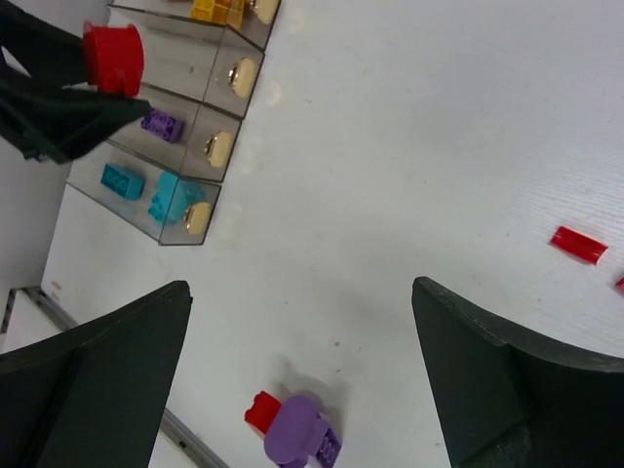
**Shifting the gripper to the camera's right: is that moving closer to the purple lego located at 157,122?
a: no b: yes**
a

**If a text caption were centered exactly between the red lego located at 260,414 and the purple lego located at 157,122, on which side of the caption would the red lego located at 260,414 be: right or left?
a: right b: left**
a

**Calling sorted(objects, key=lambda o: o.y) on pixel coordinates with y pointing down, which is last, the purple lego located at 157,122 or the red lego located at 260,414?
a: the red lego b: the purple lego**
a

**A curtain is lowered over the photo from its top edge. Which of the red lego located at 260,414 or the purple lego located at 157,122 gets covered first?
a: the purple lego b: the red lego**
a

